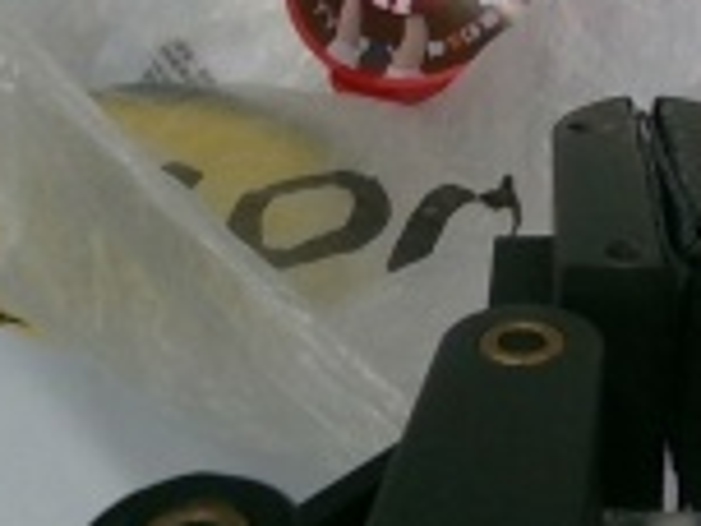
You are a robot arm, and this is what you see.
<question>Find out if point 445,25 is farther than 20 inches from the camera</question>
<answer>no</answer>
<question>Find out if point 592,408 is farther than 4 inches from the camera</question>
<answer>no</answer>
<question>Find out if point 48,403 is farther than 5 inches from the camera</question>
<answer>yes</answer>
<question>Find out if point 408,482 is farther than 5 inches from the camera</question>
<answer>no</answer>
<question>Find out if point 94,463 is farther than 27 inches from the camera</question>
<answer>no</answer>
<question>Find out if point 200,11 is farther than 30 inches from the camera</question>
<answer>no</answer>
